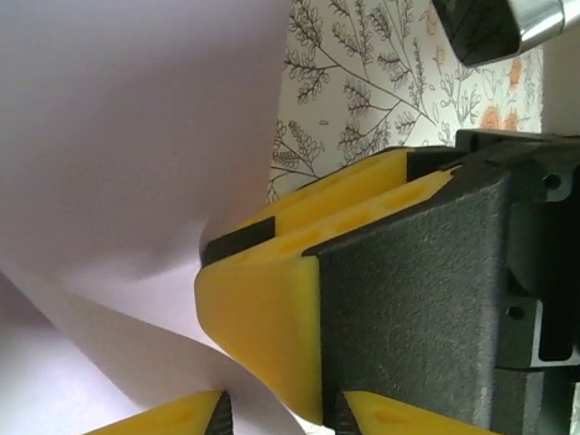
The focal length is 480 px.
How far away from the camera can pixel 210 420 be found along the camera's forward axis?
0.255ft

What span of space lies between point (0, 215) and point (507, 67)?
30.0 centimetres

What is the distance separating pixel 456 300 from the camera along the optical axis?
0.290 ft

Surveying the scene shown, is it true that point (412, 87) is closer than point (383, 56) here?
No

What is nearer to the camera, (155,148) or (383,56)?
(155,148)

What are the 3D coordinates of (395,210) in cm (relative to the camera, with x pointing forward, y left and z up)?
(9.2, -2.0, 0.1)

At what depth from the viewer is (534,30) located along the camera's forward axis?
99mm

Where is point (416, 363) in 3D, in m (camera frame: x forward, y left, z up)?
(0.091, -0.024, -0.028)

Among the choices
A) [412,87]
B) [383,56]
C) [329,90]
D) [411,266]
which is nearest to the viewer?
[411,266]

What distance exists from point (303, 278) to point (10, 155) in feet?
0.20

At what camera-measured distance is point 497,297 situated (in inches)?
3.52

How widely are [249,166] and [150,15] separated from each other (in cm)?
4.9

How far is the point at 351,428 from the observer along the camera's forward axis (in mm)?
78

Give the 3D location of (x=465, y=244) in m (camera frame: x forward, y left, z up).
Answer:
(0.086, -0.031, -0.005)

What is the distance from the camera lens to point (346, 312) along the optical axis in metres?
0.09

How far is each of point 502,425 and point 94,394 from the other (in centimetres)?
9.3

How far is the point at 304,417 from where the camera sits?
0.305 ft

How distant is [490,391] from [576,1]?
7.8cm

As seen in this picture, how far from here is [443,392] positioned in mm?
92

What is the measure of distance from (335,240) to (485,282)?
28 millimetres

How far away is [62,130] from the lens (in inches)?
3.92

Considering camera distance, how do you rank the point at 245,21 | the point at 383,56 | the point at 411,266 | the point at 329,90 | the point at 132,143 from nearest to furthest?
the point at 411,266 → the point at 132,143 → the point at 245,21 → the point at 329,90 → the point at 383,56

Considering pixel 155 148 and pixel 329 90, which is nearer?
pixel 155 148
